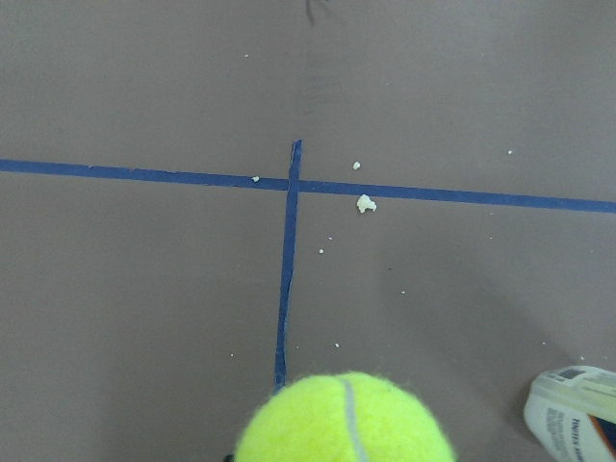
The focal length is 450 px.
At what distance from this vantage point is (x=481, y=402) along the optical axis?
1.182ft

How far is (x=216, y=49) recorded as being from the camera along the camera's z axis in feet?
1.275

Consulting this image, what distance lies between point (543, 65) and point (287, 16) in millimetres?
236

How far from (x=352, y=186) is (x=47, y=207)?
250 mm

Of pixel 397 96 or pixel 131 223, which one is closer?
pixel 131 223

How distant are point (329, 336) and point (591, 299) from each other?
0.225m

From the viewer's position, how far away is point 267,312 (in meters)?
0.360

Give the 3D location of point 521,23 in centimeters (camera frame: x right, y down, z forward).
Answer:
(19.5, -19.3, 41.0)

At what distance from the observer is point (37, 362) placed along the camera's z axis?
345mm

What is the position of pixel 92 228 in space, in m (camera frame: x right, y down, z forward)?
(-0.174, -0.004, 0.362)

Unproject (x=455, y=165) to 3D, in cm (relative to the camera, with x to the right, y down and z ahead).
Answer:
(12.7, -5.9, 38.7)

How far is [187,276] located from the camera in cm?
36.0

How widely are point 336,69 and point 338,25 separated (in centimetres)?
4.2

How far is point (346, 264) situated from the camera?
369mm

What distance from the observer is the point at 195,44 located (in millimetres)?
388

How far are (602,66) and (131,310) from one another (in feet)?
1.529

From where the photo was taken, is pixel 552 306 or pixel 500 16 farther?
pixel 500 16

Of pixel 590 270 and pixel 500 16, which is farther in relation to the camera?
pixel 500 16

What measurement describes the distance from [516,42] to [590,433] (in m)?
0.326

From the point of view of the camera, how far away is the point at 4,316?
1.144ft

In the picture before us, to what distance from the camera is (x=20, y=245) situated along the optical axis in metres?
0.357
